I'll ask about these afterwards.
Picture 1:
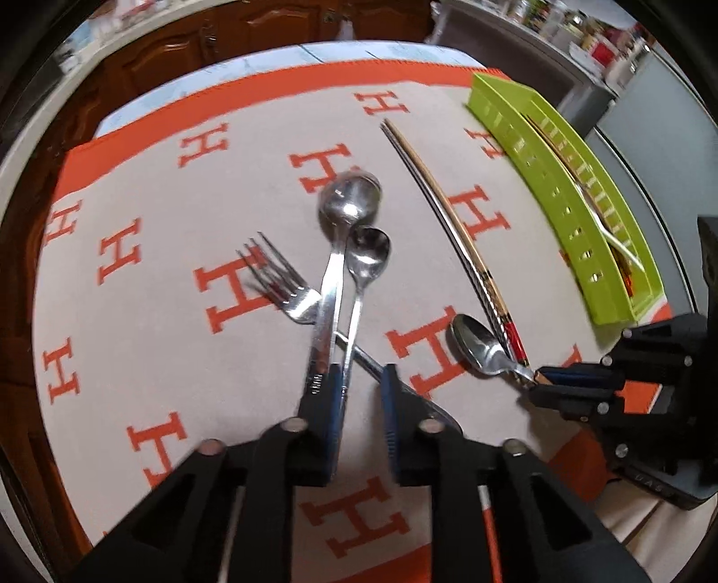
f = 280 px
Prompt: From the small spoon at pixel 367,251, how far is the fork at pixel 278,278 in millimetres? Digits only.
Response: 55

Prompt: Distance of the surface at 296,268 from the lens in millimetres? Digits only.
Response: 160

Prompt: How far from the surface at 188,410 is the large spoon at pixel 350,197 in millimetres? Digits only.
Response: 161

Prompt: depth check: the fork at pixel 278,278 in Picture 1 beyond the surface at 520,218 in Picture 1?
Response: No.

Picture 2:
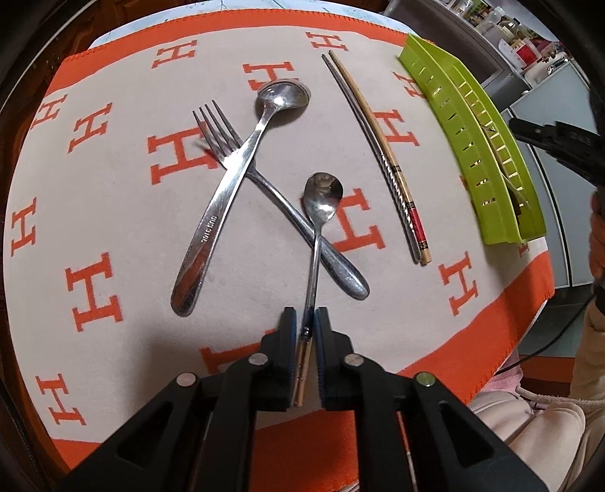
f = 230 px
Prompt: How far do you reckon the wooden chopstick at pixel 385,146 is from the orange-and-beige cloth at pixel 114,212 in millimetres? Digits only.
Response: 207

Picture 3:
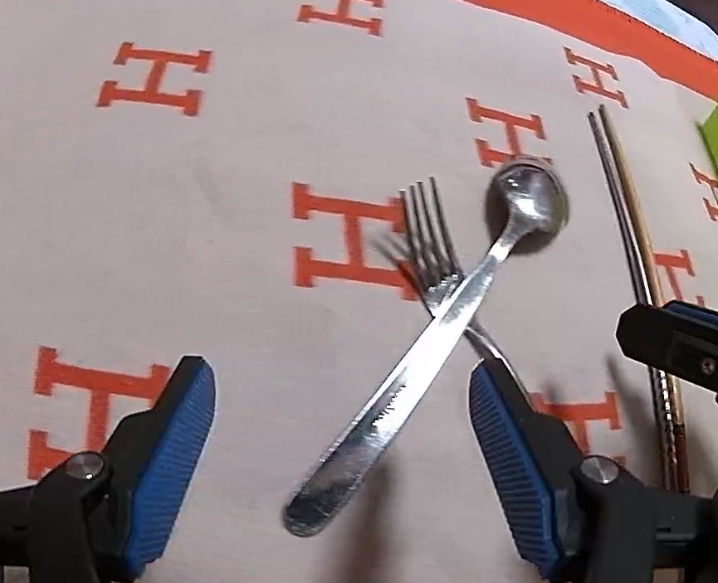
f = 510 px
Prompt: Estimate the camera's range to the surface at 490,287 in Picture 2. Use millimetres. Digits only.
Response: 175

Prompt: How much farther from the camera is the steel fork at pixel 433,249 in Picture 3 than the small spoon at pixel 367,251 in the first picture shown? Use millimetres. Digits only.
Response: 42

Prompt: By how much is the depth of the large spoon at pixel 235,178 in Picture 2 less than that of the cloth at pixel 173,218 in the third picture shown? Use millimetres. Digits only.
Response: 41

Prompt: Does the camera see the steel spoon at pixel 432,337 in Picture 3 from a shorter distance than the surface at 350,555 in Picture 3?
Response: No.

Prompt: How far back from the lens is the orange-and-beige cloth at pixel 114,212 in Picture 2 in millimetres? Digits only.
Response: 116

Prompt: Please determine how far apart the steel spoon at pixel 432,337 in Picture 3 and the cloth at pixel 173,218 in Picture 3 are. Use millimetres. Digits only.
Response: 105

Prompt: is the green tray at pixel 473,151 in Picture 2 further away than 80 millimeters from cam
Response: Yes.

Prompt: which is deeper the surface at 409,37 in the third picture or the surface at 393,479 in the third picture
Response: surface at 409,37 in the third picture

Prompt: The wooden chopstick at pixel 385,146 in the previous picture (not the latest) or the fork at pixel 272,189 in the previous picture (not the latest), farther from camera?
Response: wooden chopstick

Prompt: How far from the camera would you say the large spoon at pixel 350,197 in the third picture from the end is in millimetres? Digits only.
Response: 165

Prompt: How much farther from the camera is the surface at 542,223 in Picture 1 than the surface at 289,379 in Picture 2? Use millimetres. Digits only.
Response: 126

